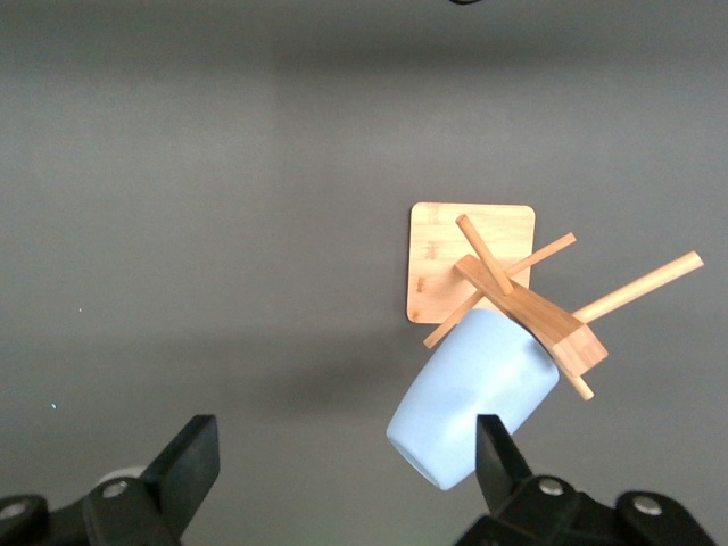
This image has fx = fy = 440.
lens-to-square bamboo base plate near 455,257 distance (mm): 582
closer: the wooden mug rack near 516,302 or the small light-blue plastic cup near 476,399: small light-blue plastic cup
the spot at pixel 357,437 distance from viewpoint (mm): 636
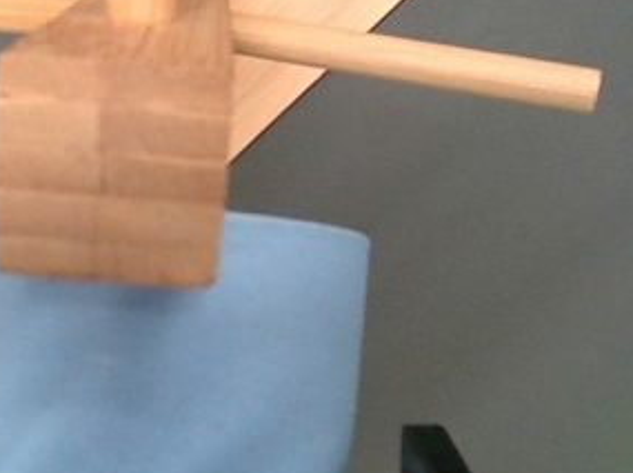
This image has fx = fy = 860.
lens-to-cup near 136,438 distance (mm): 125
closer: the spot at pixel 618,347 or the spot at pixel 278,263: spot at pixel 278,263
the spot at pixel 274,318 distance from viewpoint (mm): 131
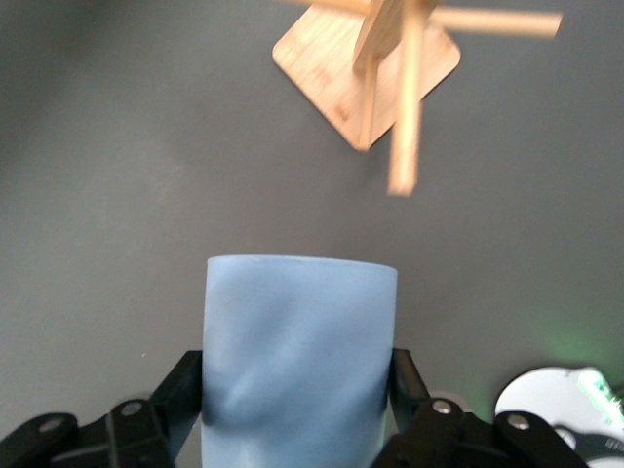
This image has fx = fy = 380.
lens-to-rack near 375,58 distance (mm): 317
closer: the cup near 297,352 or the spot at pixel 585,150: cup near 297,352
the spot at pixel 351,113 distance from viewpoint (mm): 456
